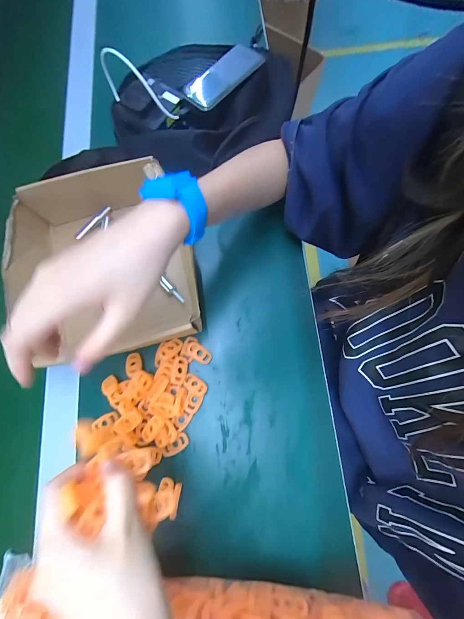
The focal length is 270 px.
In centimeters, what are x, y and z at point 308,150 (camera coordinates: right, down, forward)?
(7.6, -15.7, 27.3)

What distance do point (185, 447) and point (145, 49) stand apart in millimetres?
898

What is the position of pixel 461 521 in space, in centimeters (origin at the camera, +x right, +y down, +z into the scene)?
(17.2, 15.9, 19.9)

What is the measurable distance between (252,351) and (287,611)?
23.3 centimetres

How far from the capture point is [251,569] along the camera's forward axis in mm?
259

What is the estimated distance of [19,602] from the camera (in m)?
0.217

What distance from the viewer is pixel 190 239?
21.6cm

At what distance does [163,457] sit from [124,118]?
462 mm

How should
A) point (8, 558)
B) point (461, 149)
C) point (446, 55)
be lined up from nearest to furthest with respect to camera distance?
1. point (461, 149)
2. point (446, 55)
3. point (8, 558)

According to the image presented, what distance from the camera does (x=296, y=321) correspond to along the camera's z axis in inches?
13.63

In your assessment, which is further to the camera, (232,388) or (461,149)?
(232,388)

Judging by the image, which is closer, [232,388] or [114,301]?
[114,301]

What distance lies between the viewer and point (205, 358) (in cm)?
32.7

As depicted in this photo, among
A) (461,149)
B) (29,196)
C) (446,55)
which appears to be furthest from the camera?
(29,196)

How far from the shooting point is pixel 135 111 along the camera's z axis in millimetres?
383

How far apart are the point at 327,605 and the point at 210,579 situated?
104mm

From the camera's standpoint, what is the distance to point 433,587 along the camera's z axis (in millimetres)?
230

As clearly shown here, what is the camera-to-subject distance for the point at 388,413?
26.8cm

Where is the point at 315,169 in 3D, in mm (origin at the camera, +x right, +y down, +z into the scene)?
(83, -139, 274)

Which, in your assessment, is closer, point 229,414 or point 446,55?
point 446,55

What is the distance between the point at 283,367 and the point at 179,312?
0.148 meters

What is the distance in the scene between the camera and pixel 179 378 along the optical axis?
310mm

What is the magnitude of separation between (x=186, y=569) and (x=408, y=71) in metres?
0.472
